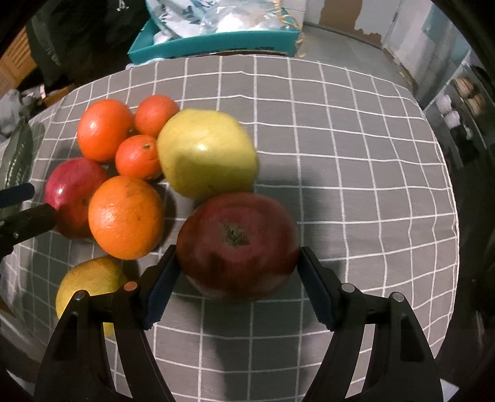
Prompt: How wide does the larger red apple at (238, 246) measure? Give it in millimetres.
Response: 65 millimetres

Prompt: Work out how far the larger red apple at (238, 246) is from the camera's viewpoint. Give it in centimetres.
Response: 8.2 centimetres

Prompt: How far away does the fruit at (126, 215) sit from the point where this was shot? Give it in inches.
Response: 4.2 inches

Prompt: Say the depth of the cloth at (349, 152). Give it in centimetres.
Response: 16.8 centimetres

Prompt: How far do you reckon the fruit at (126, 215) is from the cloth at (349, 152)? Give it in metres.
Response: 0.204 metres

